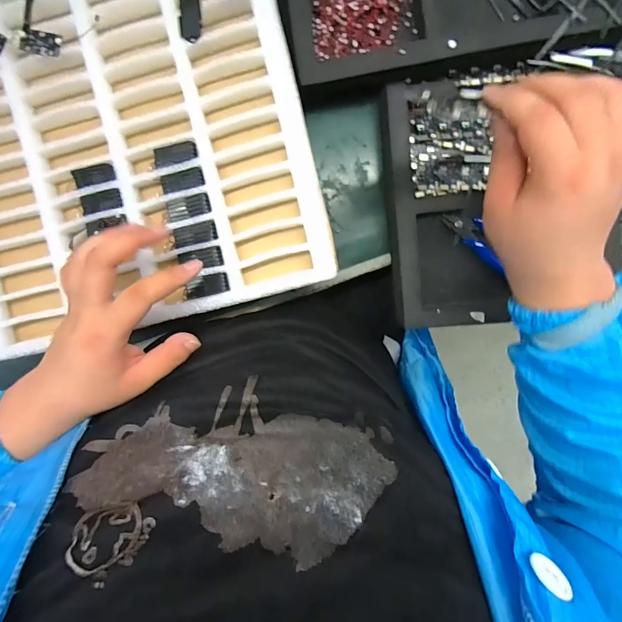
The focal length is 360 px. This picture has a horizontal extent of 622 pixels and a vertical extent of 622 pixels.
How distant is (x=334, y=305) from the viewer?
0.562m

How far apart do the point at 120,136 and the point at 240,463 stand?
297 mm

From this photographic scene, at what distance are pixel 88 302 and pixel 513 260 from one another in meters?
0.314

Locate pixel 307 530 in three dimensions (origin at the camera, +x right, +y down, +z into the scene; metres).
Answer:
(-0.005, 0.116, 0.205)

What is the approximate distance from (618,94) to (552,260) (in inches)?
4.17

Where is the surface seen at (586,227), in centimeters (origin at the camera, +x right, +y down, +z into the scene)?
(17.6, -5.6, 26.2)

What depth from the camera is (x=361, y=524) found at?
0.216 meters

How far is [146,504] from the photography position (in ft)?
0.670

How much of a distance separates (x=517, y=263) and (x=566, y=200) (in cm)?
5.9

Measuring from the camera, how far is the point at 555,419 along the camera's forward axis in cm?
32.6

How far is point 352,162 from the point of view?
1.342 feet

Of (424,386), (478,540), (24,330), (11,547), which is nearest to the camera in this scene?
(11,547)

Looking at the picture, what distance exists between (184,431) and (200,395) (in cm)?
3.6

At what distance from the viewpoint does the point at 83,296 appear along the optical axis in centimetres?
23.9

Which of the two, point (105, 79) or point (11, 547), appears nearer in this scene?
point (11, 547)

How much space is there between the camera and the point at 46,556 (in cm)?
18.0

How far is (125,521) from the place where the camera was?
194 millimetres

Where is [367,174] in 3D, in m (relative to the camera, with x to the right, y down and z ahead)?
(0.059, -0.155, 0.411)

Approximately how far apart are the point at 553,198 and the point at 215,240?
0.249 meters

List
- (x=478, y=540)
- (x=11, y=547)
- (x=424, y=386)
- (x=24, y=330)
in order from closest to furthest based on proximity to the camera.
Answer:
(x=11, y=547) → (x=478, y=540) → (x=24, y=330) → (x=424, y=386)

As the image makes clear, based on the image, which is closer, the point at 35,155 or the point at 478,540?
the point at 478,540

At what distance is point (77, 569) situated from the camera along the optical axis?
0.177 metres

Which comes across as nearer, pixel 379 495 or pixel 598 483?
pixel 379 495
